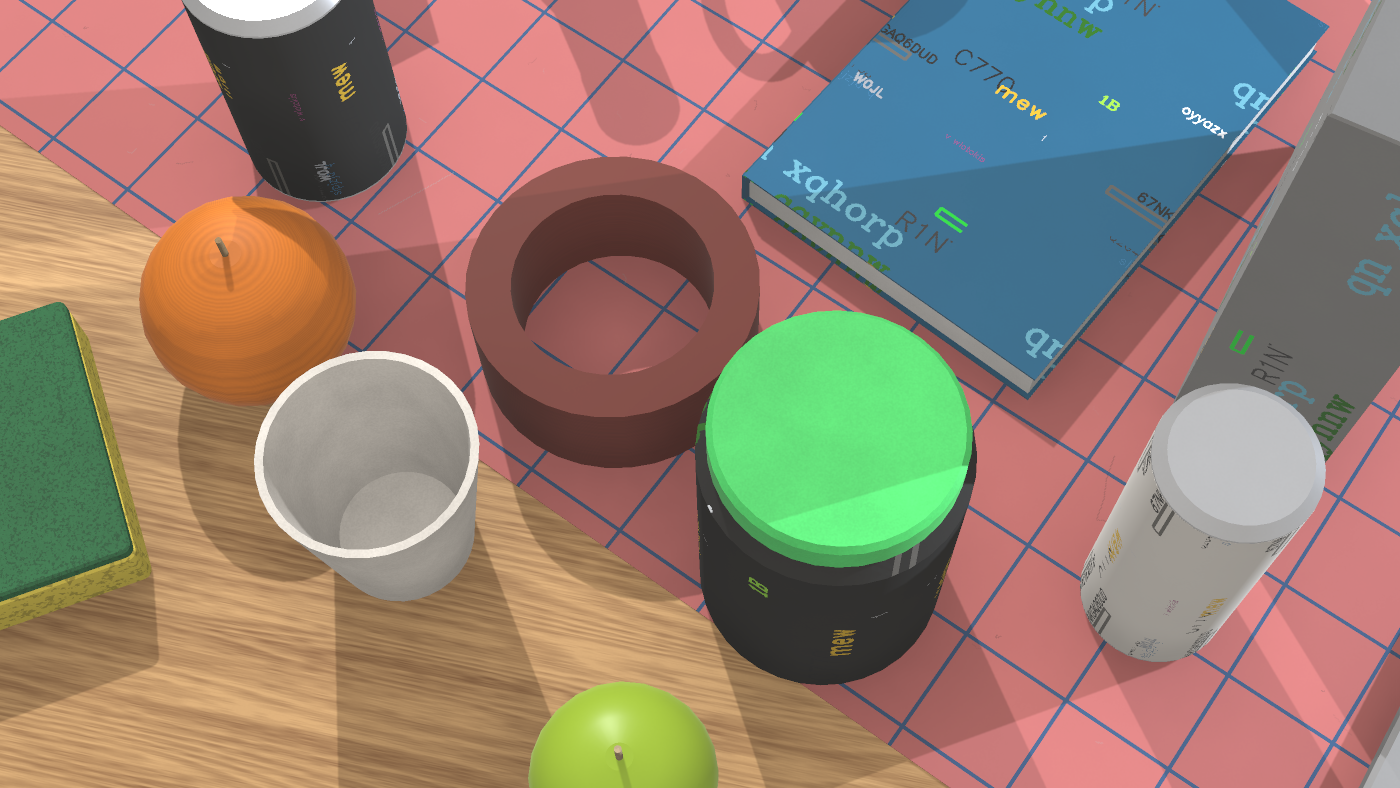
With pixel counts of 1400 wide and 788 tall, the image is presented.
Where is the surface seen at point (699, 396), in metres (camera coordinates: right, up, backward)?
(0.000, -0.001, -0.675)

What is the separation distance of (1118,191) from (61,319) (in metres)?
0.415

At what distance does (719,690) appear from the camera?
0.673 metres

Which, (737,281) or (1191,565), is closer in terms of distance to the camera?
(1191,565)

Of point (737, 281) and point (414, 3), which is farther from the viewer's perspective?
point (414, 3)

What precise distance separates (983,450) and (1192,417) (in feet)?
0.487

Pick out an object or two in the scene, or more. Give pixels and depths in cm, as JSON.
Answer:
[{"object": "jar", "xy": [830, 494], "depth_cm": 55.7}]

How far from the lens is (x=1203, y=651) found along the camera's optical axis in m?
0.676

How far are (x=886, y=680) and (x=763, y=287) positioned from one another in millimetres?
167

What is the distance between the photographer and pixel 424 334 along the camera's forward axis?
0.735 metres

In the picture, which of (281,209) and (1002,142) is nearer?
(281,209)

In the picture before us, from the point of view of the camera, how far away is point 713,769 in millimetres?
621

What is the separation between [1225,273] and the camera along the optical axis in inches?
29.18

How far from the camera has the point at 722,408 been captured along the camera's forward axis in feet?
1.868

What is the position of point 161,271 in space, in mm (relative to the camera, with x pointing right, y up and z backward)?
(-196, 45, -672)

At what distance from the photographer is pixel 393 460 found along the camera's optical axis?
27.50 inches

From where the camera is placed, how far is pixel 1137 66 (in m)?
0.761

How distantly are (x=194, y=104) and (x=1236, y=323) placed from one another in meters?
0.435
